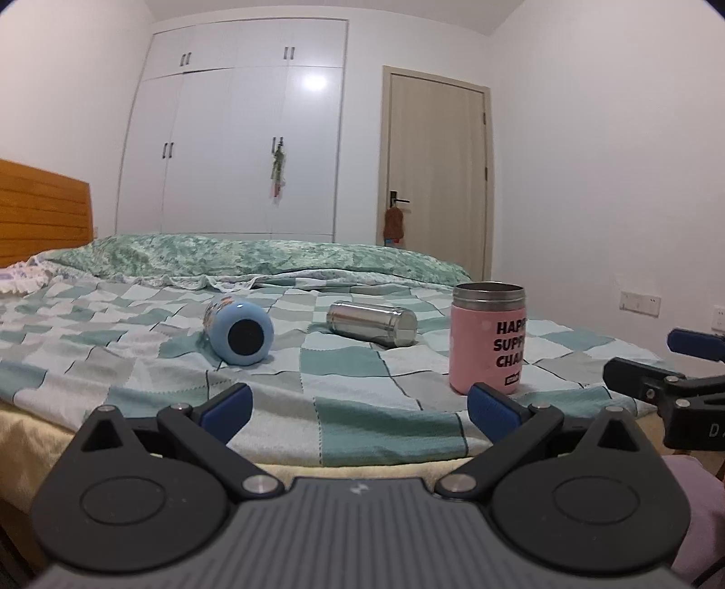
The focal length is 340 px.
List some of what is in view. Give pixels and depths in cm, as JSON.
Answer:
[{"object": "green quilt", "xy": [254, 258], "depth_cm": 115.5}, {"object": "light blue cup", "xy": [239, 327], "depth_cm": 37.5}, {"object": "steel cup", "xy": [372, 318], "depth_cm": 51.8}]

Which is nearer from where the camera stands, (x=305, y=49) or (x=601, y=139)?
(x=601, y=139)

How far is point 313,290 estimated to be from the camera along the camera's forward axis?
3.492 feet

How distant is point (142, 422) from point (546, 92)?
8.169 ft

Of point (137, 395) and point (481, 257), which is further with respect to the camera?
point (481, 257)

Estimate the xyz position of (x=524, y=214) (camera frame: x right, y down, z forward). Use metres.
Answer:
(1.121, -0.607, 2.103)

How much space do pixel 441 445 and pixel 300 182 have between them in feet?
7.44

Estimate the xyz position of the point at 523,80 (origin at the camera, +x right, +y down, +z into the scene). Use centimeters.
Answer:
(118.9, -163.4, 189.2)

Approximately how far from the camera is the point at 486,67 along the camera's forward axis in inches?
89.41

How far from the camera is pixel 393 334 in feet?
1.59

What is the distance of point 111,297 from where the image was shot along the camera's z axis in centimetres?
75.5

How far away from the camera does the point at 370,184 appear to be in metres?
2.30

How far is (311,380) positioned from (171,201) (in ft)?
7.75

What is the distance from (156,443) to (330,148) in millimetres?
2425

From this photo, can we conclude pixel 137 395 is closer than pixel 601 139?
Yes

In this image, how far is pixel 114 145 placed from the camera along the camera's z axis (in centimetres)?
184.4

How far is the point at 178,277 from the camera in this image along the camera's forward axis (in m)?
1.02

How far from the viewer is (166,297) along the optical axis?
2.718ft
